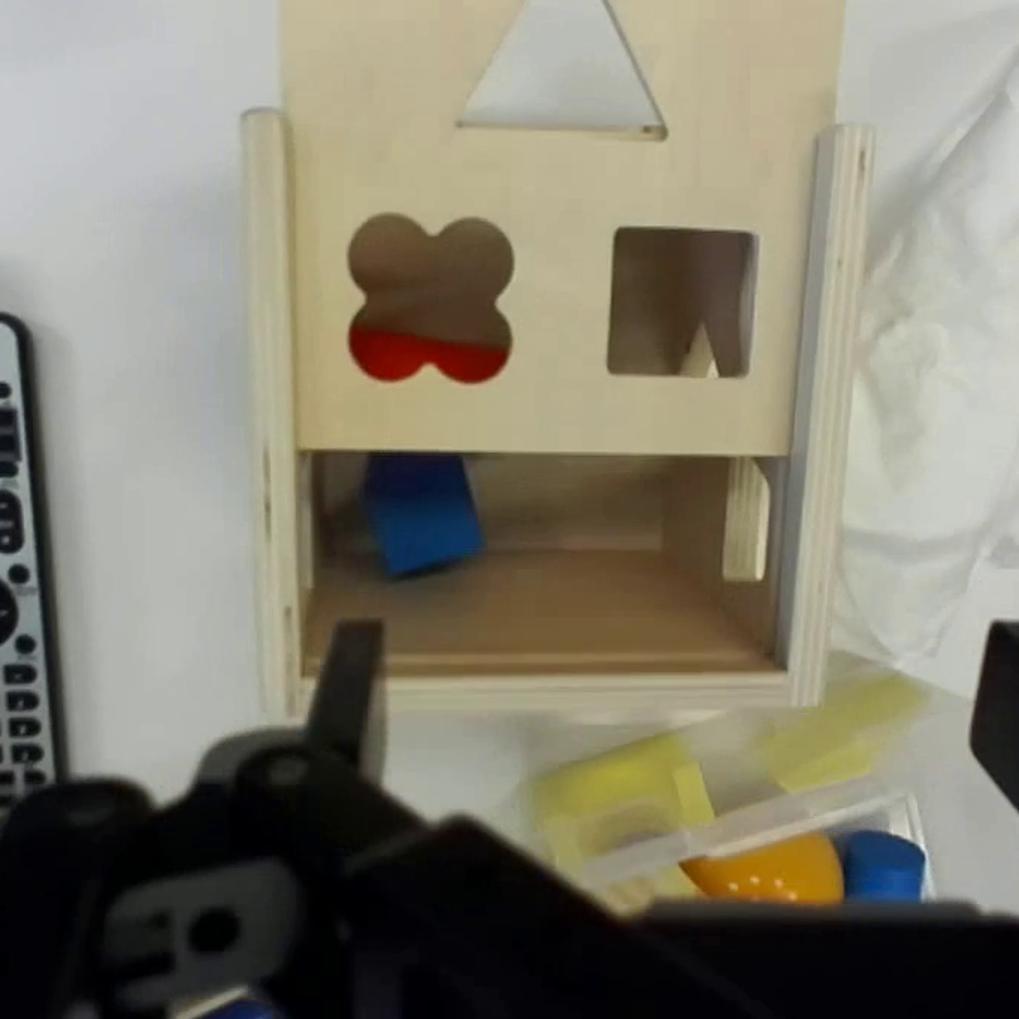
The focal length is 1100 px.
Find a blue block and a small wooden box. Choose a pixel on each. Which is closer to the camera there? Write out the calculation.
Blue block: pixel (420, 505), depth ≈ 31.9 cm
Small wooden box: pixel (638, 259), depth ≈ 27.0 cm
Comparison: 27.0 < 31.9
Closer to the camera: small wooden box
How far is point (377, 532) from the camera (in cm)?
31.8
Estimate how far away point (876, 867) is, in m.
0.399
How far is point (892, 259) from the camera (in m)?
0.336
